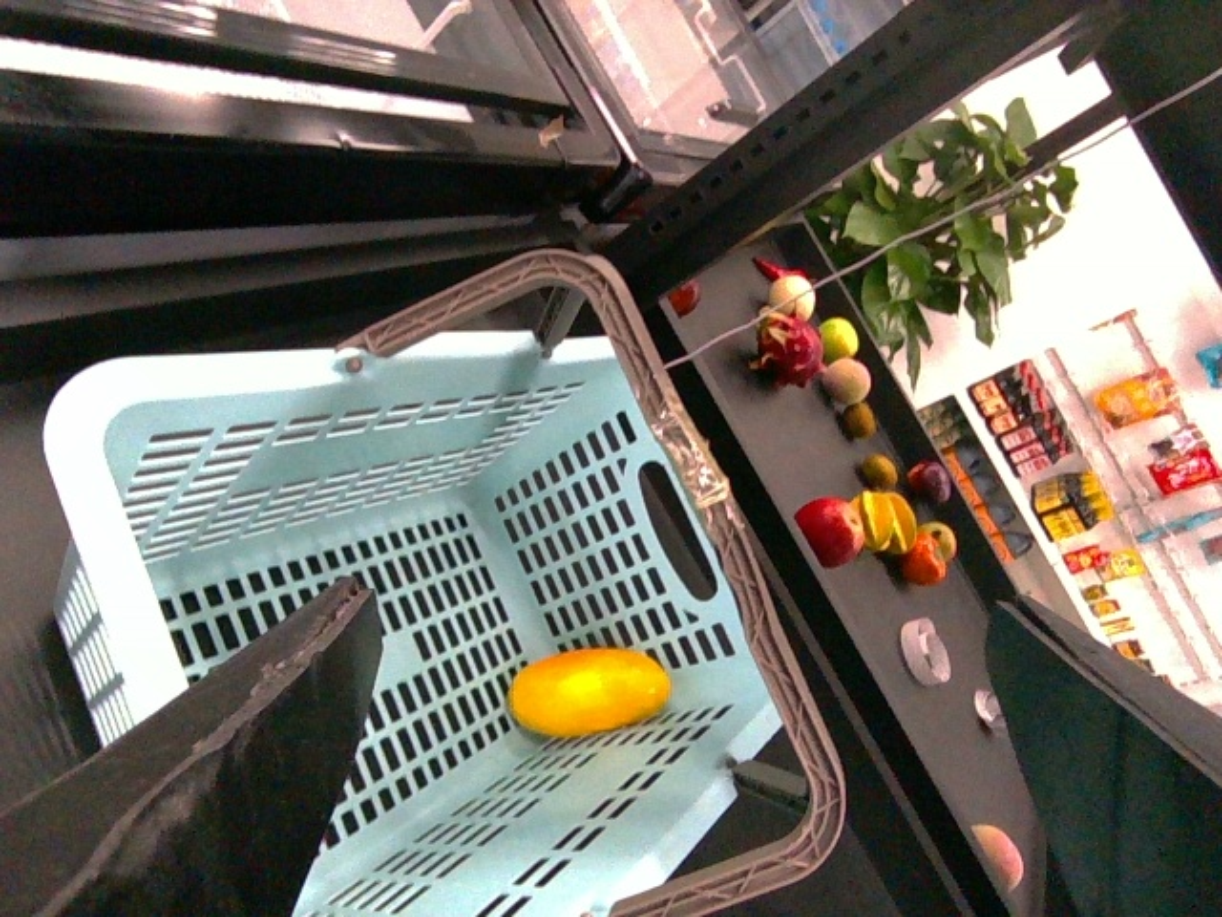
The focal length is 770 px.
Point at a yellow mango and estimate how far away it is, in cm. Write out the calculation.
Pixel: (589, 694)
Opposite edges: (509, 707), (669, 675)
Apparent size = sqrt((669 - 509)**2 + (707 - 675)**2) = 163 px
Physical size ~ 12.3 cm
Depth = focal length * physical size / apparent size = 770 * 12.3 / 163 = 58.1 cm
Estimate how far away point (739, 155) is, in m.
0.762
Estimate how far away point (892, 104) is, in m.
0.656
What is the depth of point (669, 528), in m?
0.596
